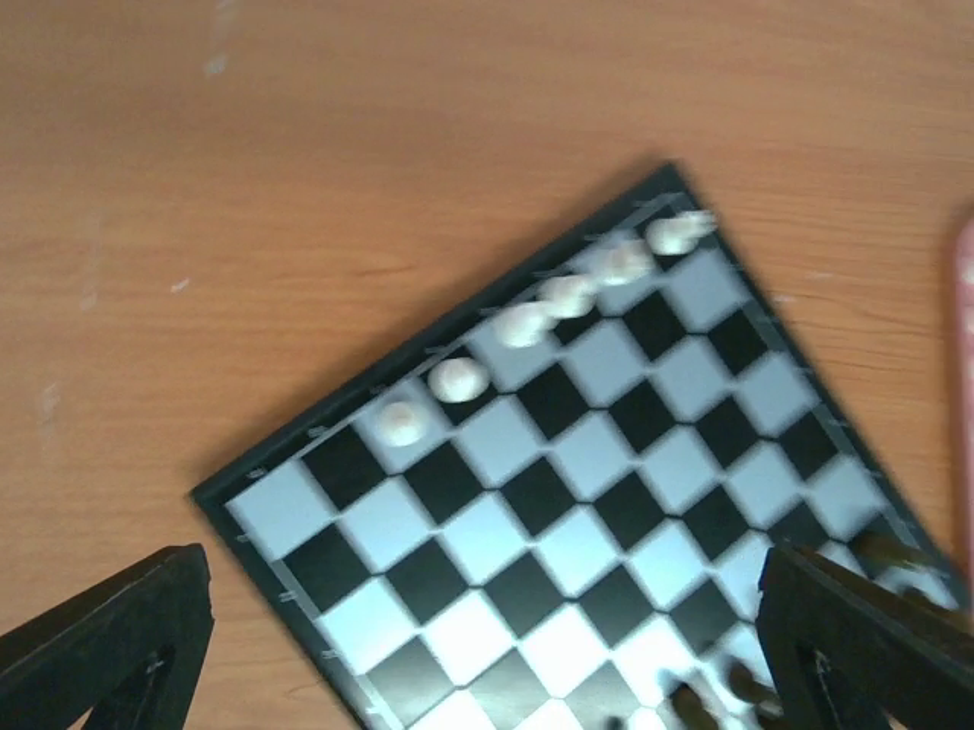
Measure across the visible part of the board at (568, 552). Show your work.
Real size ≈ 27.4 cm
Edges: (346, 703), (821, 382)
Size in the image = √((821 − 346)² + (703 − 382)²) = 573 px
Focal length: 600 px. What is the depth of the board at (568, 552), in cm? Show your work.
Distance = focal length × real size / size in the image = 600 × 27.4 / 573 = 28.7 cm
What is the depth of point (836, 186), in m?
0.33
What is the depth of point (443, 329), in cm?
27.4
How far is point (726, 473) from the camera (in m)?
0.29
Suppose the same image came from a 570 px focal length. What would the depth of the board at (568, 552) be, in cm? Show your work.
Distance = focal length × real size / size in the image = 570 × 27.4 / 573 = 27.3 cm
